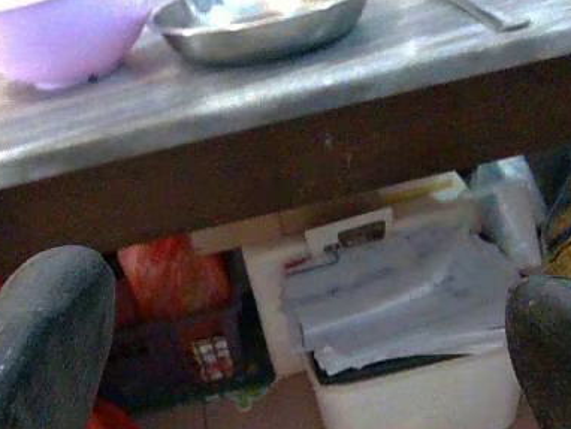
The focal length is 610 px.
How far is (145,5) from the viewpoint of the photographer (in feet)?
1.354

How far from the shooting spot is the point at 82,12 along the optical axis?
0.376m

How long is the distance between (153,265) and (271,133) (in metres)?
0.674

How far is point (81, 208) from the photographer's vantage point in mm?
362

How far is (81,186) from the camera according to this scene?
352 mm

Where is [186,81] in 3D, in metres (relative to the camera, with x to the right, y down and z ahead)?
(-0.062, -0.082, 0.382)

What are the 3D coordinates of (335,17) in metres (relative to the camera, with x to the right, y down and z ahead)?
(0.029, -0.115, 0.364)

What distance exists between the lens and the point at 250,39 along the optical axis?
0.360 m

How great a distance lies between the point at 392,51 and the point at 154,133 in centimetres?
14.5

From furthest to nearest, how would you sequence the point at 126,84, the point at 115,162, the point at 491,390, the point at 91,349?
the point at 491,390 > the point at 126,84 > the point at 115,162 > the point at 91,349

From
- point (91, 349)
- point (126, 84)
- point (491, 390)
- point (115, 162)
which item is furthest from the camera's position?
point (491, 390)

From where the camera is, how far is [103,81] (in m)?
0.417

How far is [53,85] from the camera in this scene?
41.8cm

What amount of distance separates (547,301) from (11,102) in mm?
412

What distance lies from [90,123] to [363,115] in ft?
0.519

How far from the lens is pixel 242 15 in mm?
457

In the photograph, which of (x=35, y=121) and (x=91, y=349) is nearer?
(x=91, y=349)

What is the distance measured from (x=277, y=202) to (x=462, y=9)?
0.173m

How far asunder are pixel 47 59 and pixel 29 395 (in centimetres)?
36.6

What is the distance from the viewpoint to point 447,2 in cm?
42.4

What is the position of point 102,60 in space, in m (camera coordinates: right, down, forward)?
(-0.122, -0.102, 0.409)

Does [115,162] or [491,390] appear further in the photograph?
[491,390]

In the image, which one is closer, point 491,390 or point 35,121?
point 35,121
